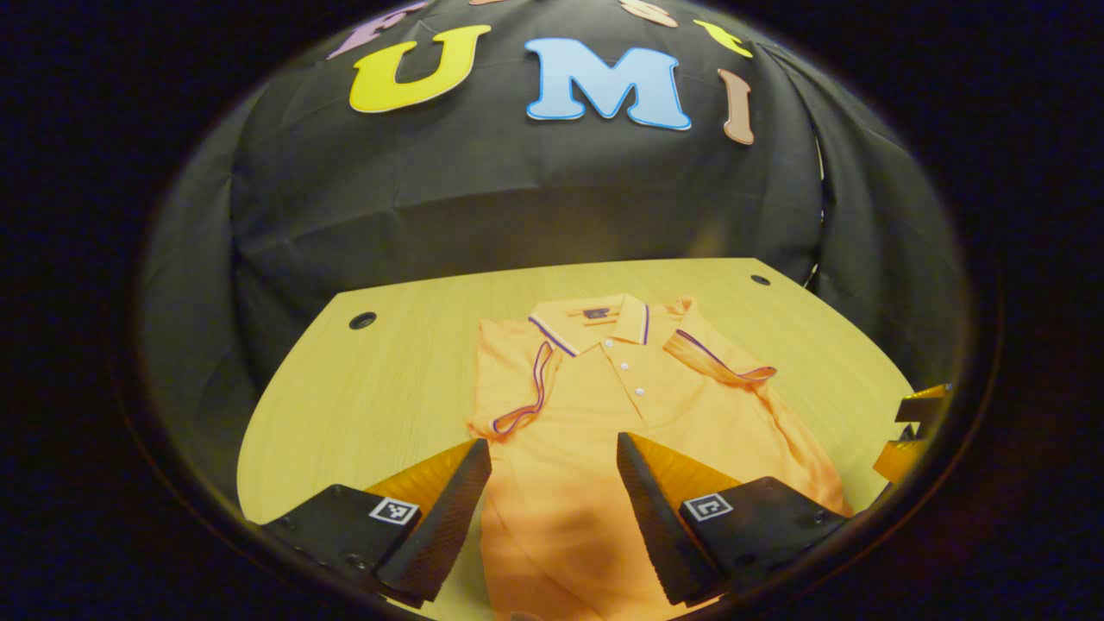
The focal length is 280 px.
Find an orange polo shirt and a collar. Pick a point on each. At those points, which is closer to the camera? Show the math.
Orange polo shirt: at (615, 363), depth ≈ 32.6 cm
Collar: at (554, 313), depth ≈ 41.7 cm
Depths: 32.6 < 41.7
Closer: orange polo shirt
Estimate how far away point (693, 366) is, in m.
0.311
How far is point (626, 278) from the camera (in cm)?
54.1
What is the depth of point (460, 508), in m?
0.081
